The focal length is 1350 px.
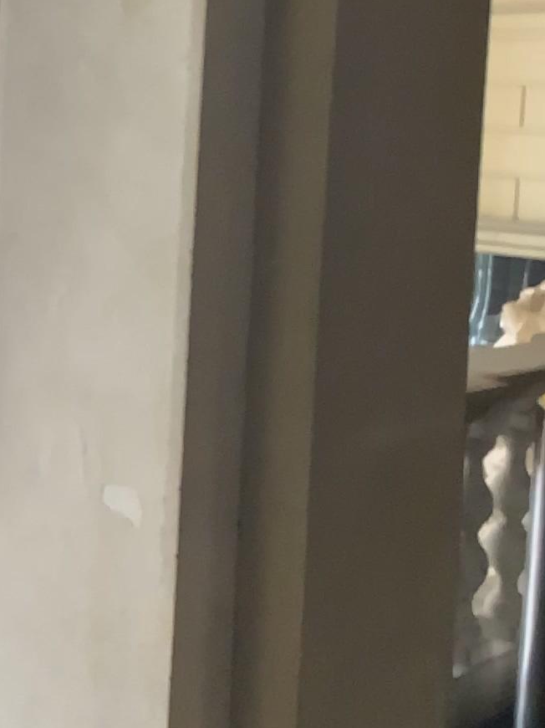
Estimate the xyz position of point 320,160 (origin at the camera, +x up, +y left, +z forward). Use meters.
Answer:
(0.36, -0.09, 2.40)

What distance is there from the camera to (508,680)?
3.69 m

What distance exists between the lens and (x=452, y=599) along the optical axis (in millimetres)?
2993

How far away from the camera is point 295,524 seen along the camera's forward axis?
2.50m

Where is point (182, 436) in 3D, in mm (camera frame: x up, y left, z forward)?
(-126, 159, 2404)

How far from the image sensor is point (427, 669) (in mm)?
2852

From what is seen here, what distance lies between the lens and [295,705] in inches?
99.8

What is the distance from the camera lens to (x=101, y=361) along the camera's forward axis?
250cm

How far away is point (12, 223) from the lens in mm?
2596

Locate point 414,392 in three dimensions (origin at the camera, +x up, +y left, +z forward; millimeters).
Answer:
(-53, -280, 2740)

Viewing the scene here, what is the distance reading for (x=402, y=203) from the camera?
8.55ft

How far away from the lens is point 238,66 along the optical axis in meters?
2.40
